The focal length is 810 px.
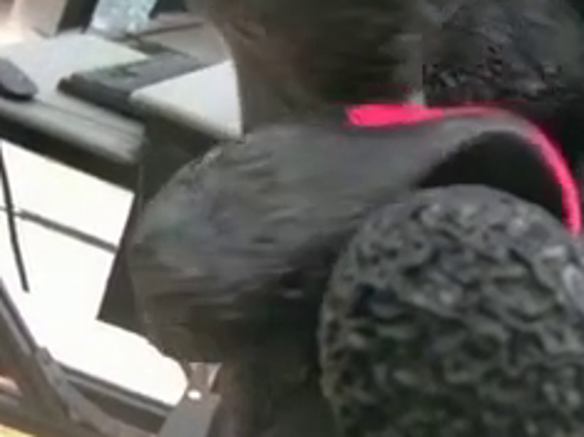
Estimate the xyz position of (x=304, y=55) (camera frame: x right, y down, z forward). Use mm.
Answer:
(2, -19, 94)

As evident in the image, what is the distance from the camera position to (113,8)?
5.420m

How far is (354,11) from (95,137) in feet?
3.520

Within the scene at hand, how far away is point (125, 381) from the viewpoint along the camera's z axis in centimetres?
72.9

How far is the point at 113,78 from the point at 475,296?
1299 millimetres

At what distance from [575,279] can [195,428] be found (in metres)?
0.633

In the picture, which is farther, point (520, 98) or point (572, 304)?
point (520, 98)

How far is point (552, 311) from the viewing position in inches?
2.41

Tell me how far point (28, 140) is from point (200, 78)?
29.1 cm

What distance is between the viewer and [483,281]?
0.062 meters

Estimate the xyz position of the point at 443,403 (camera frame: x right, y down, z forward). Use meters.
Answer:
(0.012, 0.014, 0.061)

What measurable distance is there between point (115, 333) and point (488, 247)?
30.05 inches

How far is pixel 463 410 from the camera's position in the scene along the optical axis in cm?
6.0

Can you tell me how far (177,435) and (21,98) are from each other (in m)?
0.658

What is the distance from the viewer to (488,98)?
11.6 centimetres

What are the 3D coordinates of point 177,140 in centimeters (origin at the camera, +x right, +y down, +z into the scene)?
(-14.7, -10.5, 108.9)

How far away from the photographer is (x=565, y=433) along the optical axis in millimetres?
59

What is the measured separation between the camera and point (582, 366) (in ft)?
0.199

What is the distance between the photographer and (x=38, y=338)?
2.114 ft
